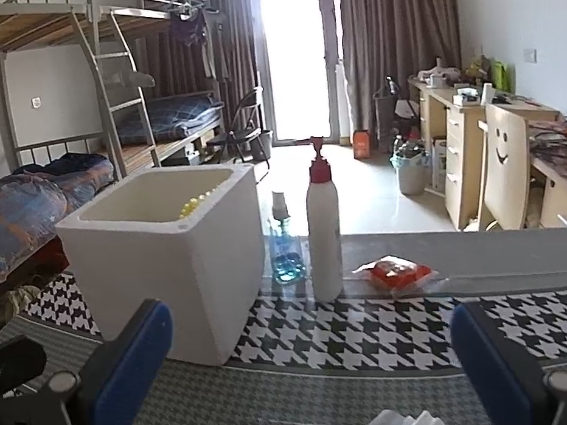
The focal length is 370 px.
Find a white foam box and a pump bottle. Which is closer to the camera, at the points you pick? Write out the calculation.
White foam box: at (170, 261), depth: about 30.1 cm
Pump bottle: at (325, 225), depth: about 41.0 cm
Depths: 30.1 < 41.0
Closer to the camera: white foam box
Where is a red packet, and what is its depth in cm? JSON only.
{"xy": [395, 273], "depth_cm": 44.7}
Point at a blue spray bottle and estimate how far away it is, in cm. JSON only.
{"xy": [286, 243], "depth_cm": 47.4}
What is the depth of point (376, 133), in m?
3.590
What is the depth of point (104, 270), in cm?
32.5
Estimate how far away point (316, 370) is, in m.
0.344
